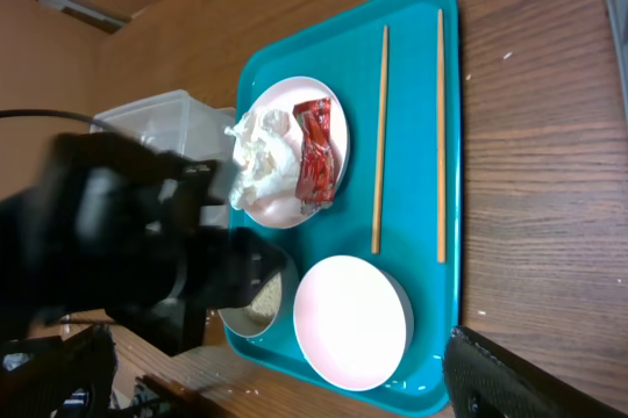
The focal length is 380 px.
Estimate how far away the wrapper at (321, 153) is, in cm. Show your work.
Physical span ~ 3.9 cm
Edge pixels: (301, 154), (335, 153)
Span in the image = sqrt((335 - 301)**2 + (154 - 153)**2) = 34 px
Depth = focal length * physical span / span in the image = 380 * 3.9 / 34 = 43.6 cm
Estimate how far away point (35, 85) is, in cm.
90.0
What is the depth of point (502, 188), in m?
0.311
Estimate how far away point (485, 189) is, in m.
0.320
